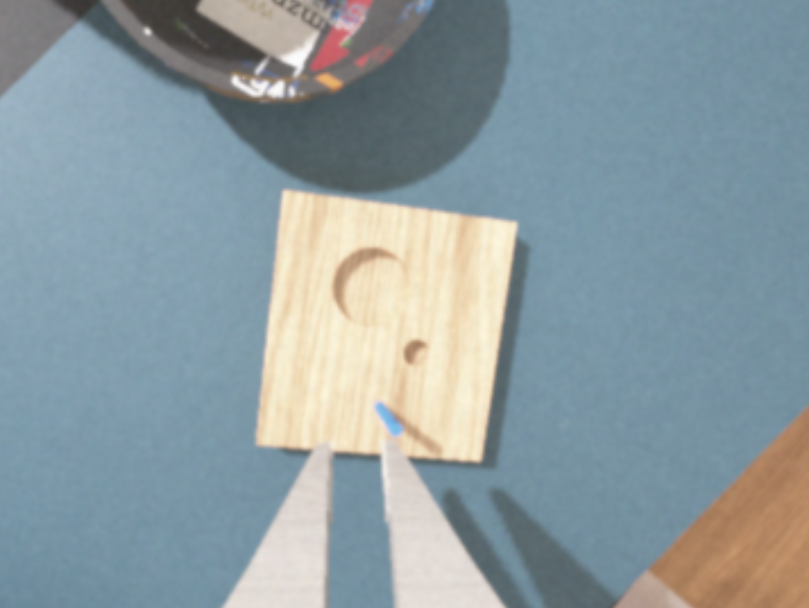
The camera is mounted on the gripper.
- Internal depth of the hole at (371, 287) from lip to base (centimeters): 0.7
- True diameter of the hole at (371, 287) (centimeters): 2.7
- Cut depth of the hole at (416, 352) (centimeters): 0.7
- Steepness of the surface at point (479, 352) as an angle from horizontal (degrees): 0
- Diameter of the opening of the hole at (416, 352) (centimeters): 0.9
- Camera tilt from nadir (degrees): 14
